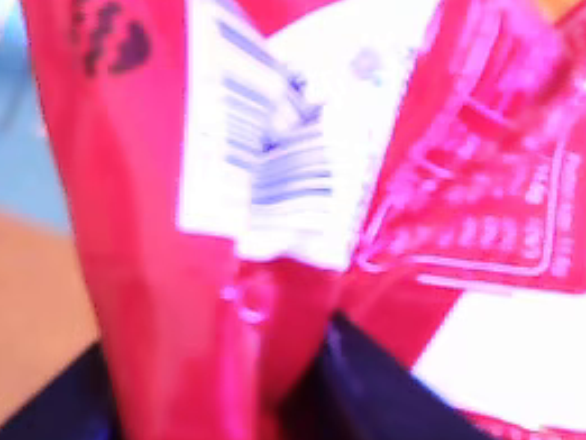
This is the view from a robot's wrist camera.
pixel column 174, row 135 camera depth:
8.7 cm
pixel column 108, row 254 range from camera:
8.6 cm
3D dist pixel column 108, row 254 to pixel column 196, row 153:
1.1 cm
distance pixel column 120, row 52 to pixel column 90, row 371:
4.0 cm
